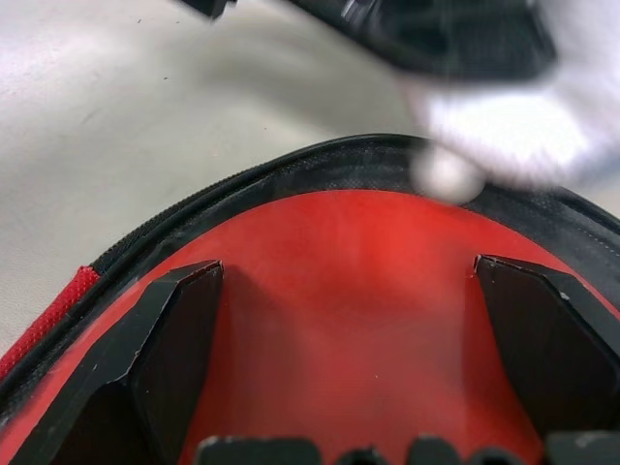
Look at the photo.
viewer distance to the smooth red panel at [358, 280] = 0.10 m.
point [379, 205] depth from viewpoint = 0.12 m.
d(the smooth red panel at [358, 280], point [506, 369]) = 0.04 m.
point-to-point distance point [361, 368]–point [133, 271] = 0.06 m.
